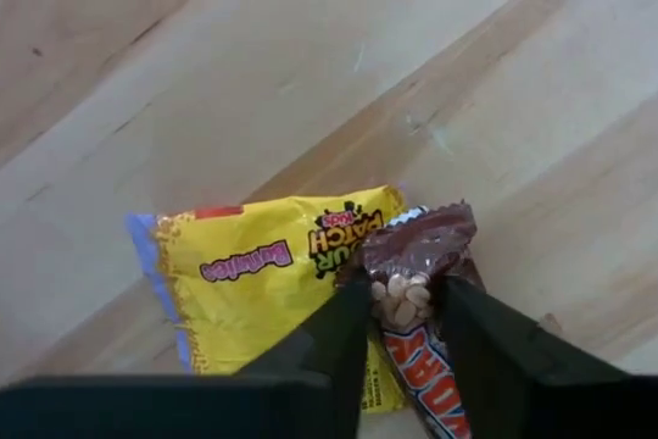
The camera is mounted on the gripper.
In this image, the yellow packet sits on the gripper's left.
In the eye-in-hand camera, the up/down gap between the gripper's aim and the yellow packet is 0.9 cm up.
